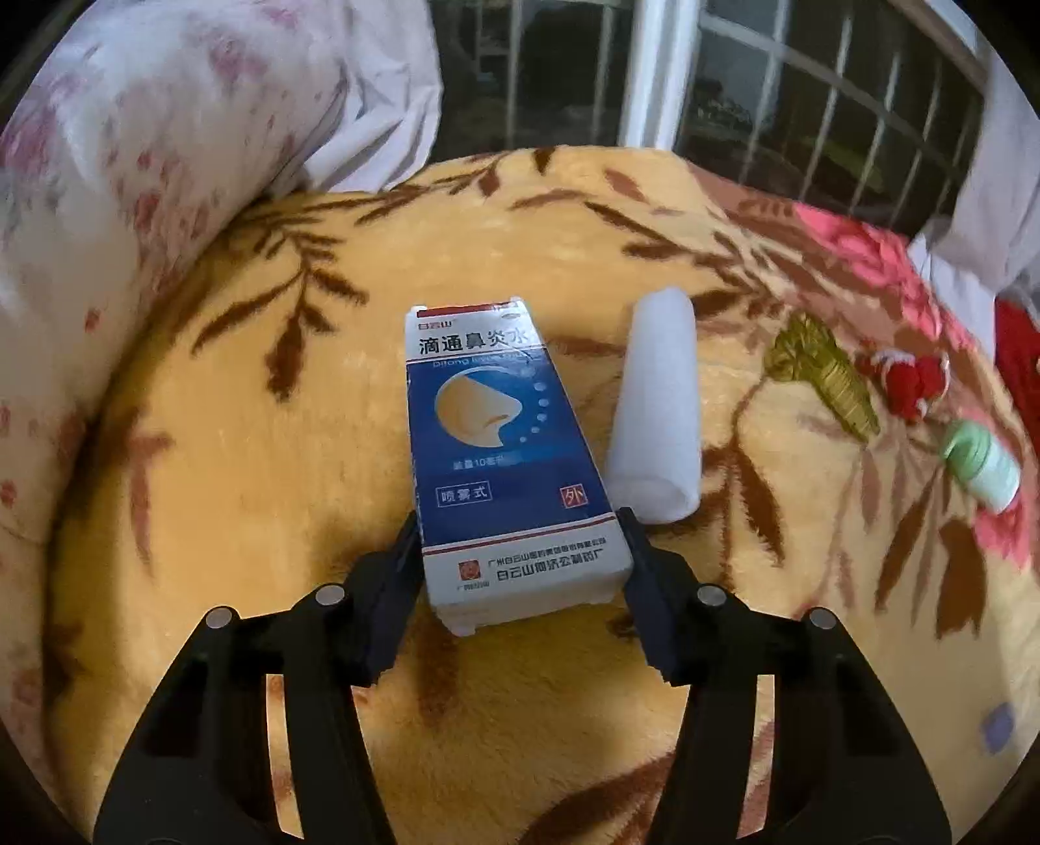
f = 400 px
Grasp planning: width of the blue medicine box? Roughly is fine. Say it as you would aloud.
=> forty-nine millimetres
How far does the camera sit from the blue medicine box? Roughly is fine. Say it as you would aloud.
=> one hundred eleven millimetres
The bed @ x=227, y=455 is how far from the camera? Roughly is fine. Say it as you would aloud.
=> one hundred twenty-eight millimetres
